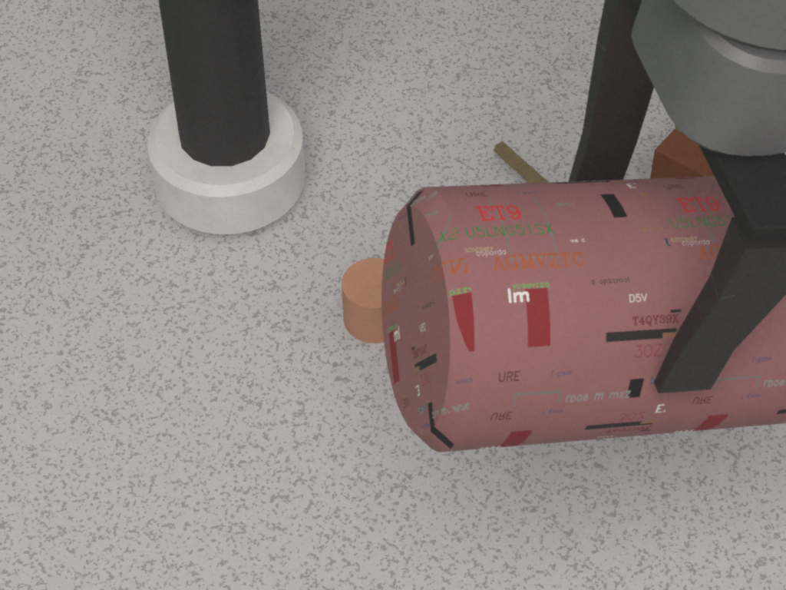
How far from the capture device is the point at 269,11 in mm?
929

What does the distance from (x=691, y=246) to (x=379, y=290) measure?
0.243 metres

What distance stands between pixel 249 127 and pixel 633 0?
0.292m

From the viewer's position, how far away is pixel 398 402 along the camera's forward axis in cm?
59.0

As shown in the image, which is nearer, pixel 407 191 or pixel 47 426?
pixel 47 426

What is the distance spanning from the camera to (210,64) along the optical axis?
75.8 cm

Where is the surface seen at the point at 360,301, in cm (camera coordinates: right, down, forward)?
(-1.5, 0.3, 76.8)

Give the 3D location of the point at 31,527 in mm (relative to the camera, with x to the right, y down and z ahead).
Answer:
(-154, 99, 726)

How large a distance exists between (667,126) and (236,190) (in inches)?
9.02

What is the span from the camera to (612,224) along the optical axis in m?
0.551

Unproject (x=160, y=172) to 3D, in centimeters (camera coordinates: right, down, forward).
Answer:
(-11.1, -5.9, 81.2)

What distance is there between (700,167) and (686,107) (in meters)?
0.322

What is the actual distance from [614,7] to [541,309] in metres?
0.104

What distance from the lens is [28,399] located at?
0.768 meters

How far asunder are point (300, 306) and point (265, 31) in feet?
0.628

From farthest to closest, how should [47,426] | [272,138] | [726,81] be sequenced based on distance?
1. [272,138]
2. [47,426]
3. [726,81]

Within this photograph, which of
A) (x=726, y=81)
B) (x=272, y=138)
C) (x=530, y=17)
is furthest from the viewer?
(x=530, y=17)

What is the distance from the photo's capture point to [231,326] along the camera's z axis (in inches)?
31.23

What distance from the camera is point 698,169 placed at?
80.4 cm

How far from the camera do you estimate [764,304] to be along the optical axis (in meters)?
0.506

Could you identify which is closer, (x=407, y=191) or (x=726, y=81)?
(x=726, y=81)

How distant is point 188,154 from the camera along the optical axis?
81.4 cm
